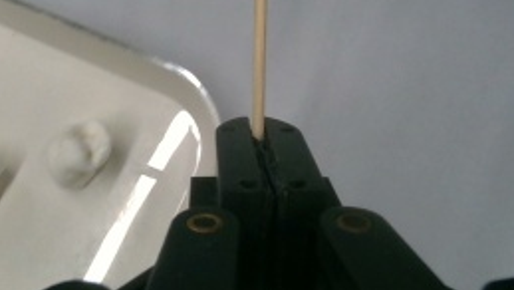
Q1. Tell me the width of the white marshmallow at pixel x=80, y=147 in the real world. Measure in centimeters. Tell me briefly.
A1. Somewhere near 1.7 cm.

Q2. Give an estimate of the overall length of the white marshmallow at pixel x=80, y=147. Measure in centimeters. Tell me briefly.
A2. Around 2.4 cm, longest side.

